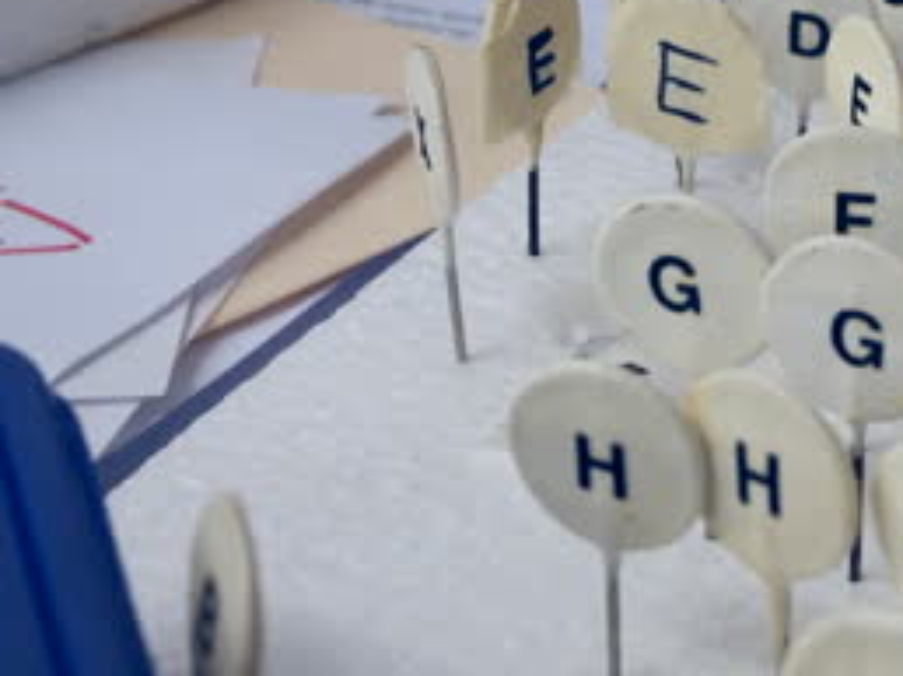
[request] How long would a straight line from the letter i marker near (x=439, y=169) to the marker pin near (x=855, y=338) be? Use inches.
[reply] Approximately 2.5 inches.
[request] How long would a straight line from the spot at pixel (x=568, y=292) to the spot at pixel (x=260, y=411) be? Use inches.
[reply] Approximately 1.6 inches.
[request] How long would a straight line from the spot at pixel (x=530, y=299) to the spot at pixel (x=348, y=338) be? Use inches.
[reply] Approximately 0.9 inches.
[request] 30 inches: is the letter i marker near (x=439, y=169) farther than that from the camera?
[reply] No.
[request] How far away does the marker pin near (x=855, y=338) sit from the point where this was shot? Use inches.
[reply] Approximately 13.5 inches.
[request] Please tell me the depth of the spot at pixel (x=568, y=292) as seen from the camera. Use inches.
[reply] Approximately 15.9 inches.
